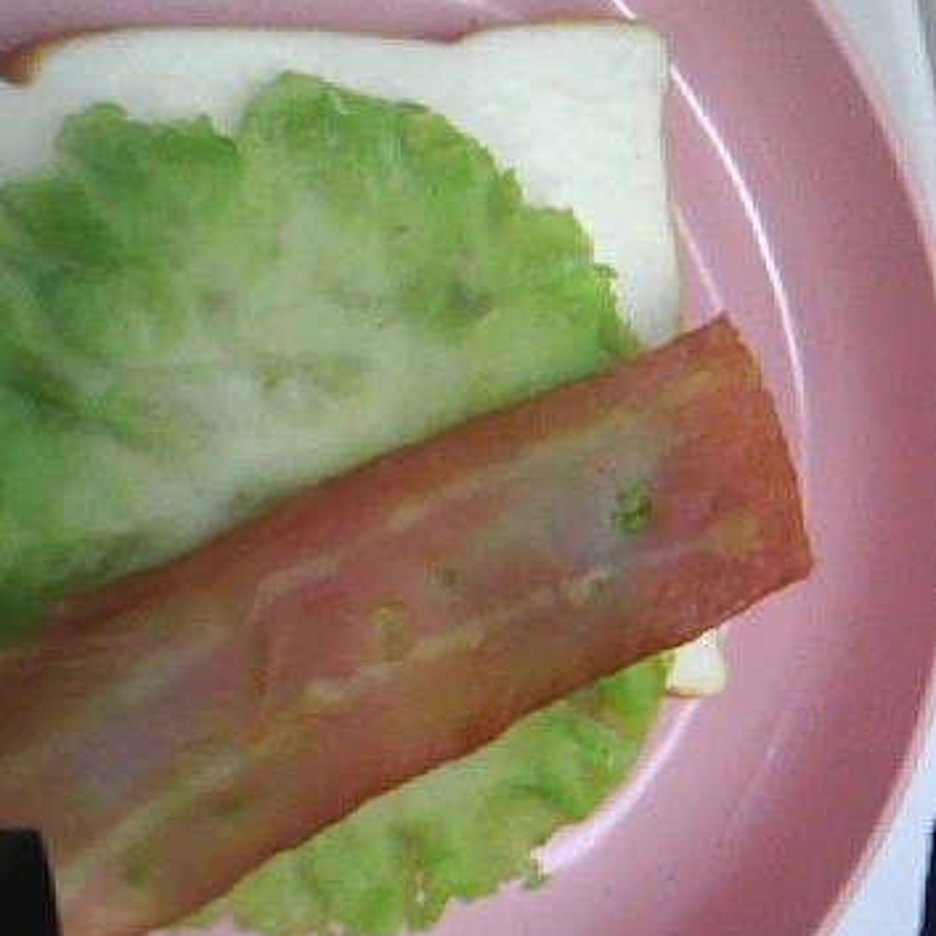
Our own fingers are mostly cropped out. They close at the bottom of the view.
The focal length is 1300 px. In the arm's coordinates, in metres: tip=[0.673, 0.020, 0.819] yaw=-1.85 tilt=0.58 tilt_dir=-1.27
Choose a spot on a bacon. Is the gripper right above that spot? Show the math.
Bacon: at (208, 706)
Where the gripper would land: (283, 795)
Error right in the image ≈ -0.010 m
Error up in the image ≈ 0.012 m
Image right, in the arm's axes = (cos(yaw), sin(yaw)) = (cos(-1.85), sin(-1.85)) = (-0.276, -0.961)
Image up, in the arm's axes = (-sin(yaw), cos(yaw)) = (0.961, -0.276)
Move = error right × image right + error up × image up = -0.010 × (-0.276, -0.961) + 0.012 × (0.961, -0.276) = (0.014, 0.006) m
Goal = tip + move = (0.673, 0.020) + (0.014, 0.006) = (0.687, 0.026) m
Length of the move = √(0.014² + 0.006²) = 0.015 m
Lined up (within 0.02 m)? 0.015 < 0.02, so yes
